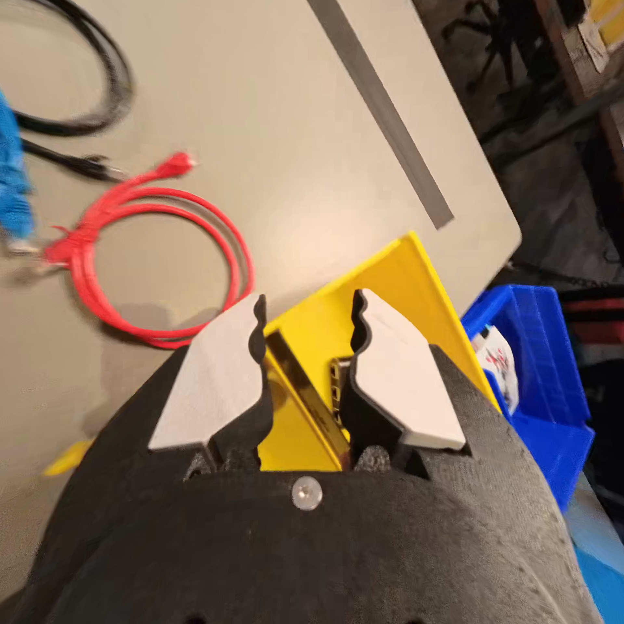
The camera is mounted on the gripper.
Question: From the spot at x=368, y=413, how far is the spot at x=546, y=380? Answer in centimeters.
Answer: Close to 56.6 cm.

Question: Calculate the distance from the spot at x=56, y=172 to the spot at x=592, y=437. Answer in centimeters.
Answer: That's roughly 78.9 cm.

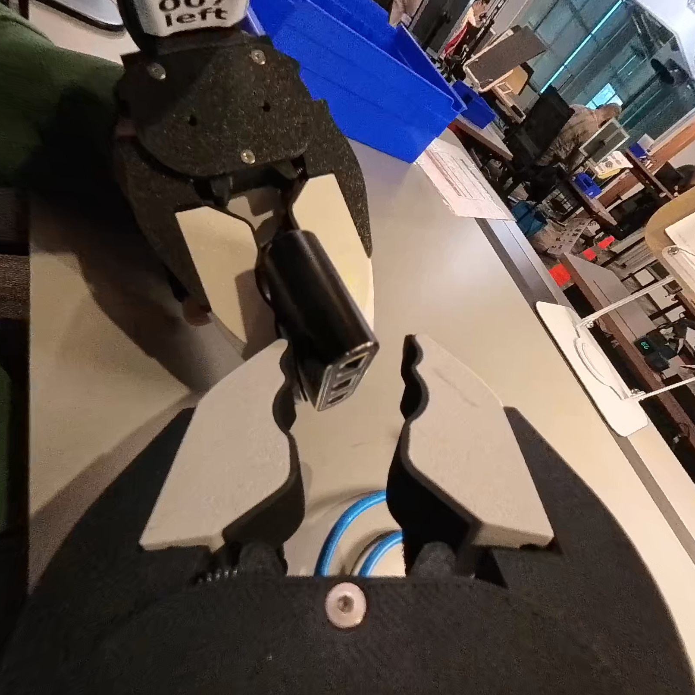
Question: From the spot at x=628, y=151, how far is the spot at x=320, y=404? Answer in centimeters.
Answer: Close to 613.7 cm.

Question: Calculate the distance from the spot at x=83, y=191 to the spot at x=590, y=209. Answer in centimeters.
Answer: That's roughly 458.2 cm.

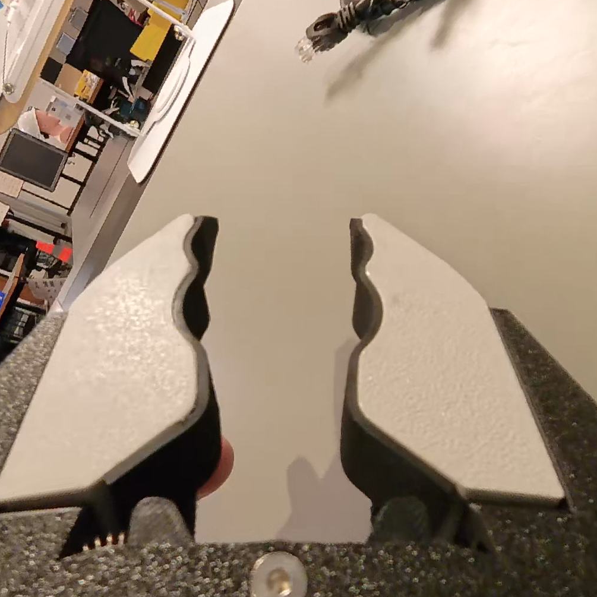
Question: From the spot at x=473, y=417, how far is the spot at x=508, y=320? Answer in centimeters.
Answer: Close to 2.6 cm.

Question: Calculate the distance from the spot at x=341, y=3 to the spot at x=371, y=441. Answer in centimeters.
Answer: That's roughly 27.3 cm.

